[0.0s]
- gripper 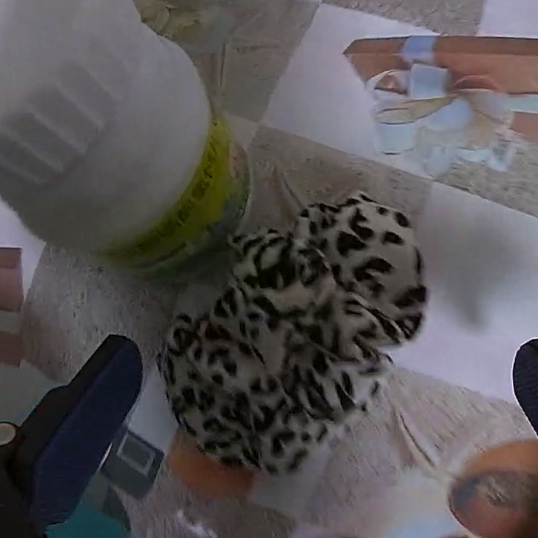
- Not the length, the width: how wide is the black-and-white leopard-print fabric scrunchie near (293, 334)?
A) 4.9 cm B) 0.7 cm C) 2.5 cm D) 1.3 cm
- A)
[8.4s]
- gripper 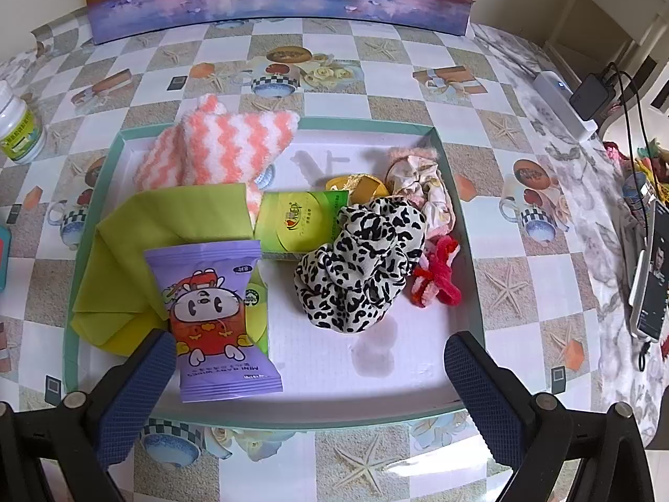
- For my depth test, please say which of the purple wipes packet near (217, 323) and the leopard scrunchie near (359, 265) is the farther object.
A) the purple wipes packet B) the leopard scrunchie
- B)
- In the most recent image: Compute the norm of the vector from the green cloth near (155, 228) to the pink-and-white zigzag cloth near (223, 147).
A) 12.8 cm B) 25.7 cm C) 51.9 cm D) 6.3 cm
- D)
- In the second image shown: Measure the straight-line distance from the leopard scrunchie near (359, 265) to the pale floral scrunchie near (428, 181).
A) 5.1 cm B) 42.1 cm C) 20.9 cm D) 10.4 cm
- D)
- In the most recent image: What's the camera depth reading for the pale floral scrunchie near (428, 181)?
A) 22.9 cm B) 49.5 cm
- A)
